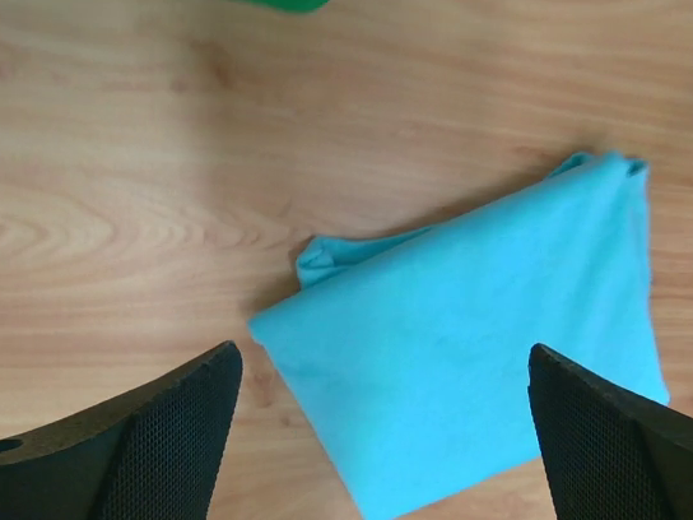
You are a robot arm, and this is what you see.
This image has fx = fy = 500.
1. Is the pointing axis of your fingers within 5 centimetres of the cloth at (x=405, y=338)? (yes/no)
no
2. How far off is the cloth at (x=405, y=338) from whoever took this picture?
approx. 29 centimetres
